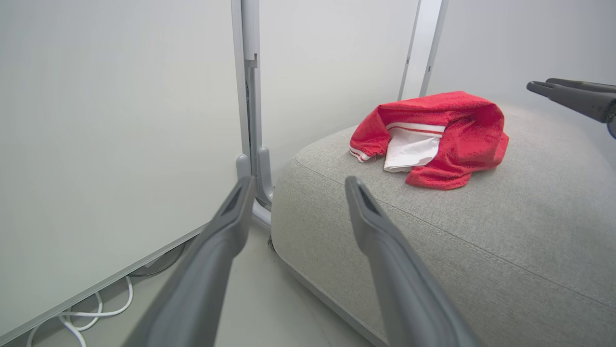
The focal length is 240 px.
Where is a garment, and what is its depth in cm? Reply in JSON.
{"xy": [437, 133], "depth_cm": 32.6}
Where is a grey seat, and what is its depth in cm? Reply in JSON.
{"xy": [510, 235], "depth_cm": 25.6}
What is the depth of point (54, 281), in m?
0.404
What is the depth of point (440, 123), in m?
0.325
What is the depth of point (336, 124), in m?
0.983
